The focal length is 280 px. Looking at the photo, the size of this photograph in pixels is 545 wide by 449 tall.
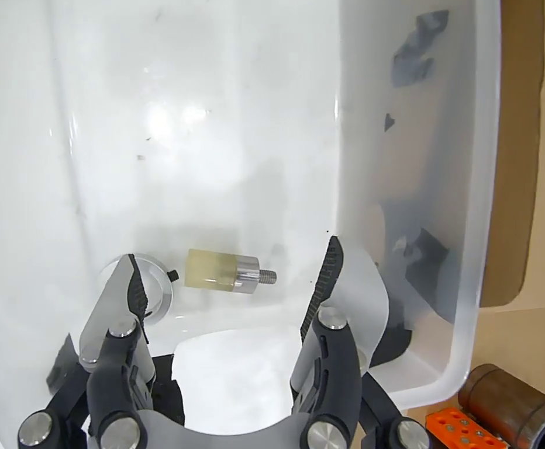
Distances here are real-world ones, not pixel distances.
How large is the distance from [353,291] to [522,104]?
9.0 centimetres

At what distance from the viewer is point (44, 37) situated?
151mm

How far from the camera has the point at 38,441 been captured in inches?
2.10

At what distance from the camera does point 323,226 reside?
20.6 centimetres

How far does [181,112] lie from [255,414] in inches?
8.97

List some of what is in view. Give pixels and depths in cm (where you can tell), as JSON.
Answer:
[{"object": "orange holed block", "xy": [464, 431], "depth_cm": 24.1}, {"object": "clear bin", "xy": [468, 299]}]

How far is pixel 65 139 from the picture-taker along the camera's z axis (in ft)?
0.52

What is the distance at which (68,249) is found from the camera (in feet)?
0.53

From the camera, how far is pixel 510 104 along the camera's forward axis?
0.362 ft

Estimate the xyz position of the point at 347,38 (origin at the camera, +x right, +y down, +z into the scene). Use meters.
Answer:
(0.044, -0.114, 0.189)

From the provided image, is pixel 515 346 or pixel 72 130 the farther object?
pixel 515 346

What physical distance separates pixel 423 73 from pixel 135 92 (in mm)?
153

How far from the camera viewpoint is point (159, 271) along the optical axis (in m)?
0.18

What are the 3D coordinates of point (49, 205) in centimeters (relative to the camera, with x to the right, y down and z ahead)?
(-13.7, -1.1, 15.7)

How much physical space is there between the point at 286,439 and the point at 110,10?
222mm

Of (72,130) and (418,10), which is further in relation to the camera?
(72,130)

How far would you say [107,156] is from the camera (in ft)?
0.55

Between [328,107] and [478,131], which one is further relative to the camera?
[328,107]
